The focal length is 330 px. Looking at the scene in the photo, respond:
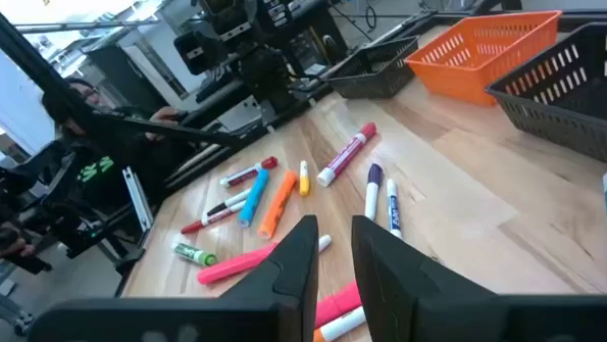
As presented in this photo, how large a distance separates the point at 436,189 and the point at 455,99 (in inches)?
6.61

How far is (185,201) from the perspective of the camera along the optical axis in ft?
2.233

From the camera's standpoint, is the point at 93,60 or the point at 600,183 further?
the point at 93,60

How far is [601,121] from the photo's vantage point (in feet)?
0.701

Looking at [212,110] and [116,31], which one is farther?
[116,31]

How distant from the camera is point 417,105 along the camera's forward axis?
18.59 inches

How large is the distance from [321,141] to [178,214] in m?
0.320

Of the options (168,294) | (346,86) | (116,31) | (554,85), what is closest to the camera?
(554,85)

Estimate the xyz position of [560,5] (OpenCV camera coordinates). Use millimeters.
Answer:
(1790, -1151, 2296)

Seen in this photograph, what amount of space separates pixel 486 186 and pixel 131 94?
14.860 feet

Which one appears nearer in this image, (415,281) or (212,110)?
(415,281)

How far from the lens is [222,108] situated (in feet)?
3.746

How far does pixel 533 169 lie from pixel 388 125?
0.217 metres

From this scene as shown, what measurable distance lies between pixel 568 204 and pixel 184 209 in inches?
23.49

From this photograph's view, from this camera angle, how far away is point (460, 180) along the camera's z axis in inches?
12.48

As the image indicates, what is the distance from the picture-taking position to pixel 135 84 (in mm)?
4216

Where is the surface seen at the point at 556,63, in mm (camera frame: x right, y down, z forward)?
(238, -101, 310)

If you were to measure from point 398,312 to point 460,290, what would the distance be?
0.014m

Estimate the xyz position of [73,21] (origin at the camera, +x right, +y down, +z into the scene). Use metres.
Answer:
(-2.876, -1.867, 4.096)

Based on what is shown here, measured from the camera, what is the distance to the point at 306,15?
3.686 ft

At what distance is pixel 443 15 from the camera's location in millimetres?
679

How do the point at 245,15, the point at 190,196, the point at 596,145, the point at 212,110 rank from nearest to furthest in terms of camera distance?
1. the point at 596,145
2. the point at 245,15
3. the point at 190,196
4. the point at 212,110

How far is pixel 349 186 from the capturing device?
407mm
